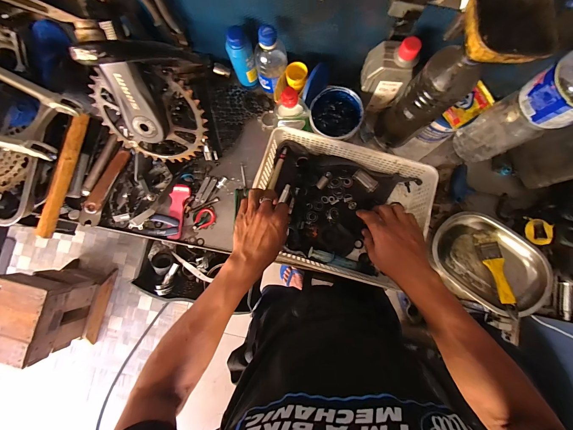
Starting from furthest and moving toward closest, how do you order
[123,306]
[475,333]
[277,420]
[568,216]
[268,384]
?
[123,306], [568,216], [475,333], [268,384], [277,420]

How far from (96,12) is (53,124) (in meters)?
0.508

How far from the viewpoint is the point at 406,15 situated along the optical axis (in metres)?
0.363

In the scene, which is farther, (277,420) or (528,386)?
(528,386)

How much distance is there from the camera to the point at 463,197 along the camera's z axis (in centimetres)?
56.5

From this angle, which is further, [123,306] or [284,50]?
[123,306]

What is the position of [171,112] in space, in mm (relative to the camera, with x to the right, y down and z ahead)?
(-145, -129, 330)

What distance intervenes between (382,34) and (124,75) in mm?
435

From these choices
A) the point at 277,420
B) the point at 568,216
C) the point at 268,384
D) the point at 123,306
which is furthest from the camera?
the point at 123,306

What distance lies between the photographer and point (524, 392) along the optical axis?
1.096ft

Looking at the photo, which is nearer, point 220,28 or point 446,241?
point 220,28

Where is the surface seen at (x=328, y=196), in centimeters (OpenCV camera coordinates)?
(9.1, -4.0, 56.9)

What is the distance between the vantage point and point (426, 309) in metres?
0.397

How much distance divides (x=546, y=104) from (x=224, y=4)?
52.7 cm

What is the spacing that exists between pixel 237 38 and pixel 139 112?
270mm

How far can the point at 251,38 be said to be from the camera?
1.615ft

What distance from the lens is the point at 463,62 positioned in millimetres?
343

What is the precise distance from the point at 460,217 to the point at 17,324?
5.080ft

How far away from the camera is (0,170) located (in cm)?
51.1

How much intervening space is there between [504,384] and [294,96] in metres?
0.516

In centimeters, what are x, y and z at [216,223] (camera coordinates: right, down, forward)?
(-15.6, 1.8, 58.4)

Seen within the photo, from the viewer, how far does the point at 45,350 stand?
1074 millimetres

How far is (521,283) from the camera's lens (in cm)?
52.3
